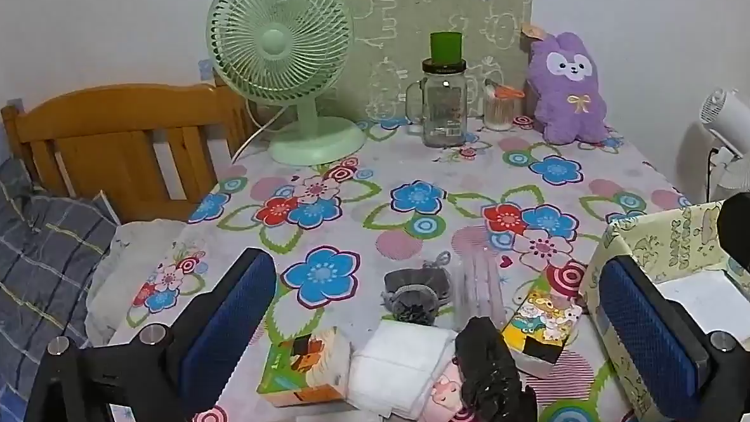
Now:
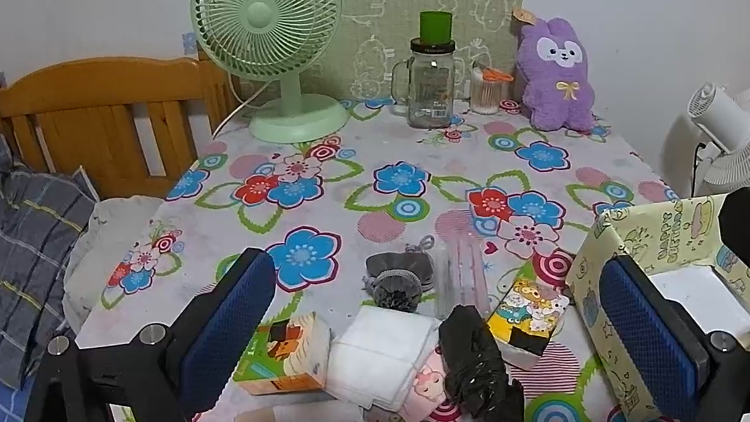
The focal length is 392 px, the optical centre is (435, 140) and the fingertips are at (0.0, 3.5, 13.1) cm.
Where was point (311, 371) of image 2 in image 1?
[332, 382]
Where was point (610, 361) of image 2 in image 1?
[623, 367]
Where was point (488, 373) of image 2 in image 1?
[502, 381]
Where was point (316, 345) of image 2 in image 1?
[337, 358]
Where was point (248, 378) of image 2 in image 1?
[272, 390]
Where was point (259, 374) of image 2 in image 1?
[282, 386]
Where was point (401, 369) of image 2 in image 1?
[419, 378]
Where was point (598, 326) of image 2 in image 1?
[610, 333]
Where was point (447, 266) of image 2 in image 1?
[463, 280]
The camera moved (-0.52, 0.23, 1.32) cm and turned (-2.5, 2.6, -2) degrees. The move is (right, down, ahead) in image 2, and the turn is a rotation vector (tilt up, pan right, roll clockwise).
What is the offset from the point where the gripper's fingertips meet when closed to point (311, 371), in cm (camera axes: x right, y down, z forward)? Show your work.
Same point in image 1: (332, 382)
Lens distortion: too large to triangulate
Estimated depth ≈ 21.1 cm
Right of the camera ≈ -8.0 cm
Down from the camera ≈ 14.8 cm
Offset = (right, down, depth) − fingertips = (-8.0, 14.8, 21.1) − (0.0, 3.5, 13.1) = (-8.0, 11.3, 8.0) cm
Between the fingers? no
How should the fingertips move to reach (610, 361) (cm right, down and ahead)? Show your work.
Same point in image 1: (623, 367)
Lens distortion: too large to triangulate
Estimated depth ≈ 24.0 cm
Right of the camera ≈ 13.2 cm
Down from the camera ≈ 16.7 cm
Offset = (right, down, depth) − fingertips = (13.2, 16.7, 24.0) − (0.0, 3.5, 13.1) = (13.2, 13.2, 10.9) cm
Between the fingers? no
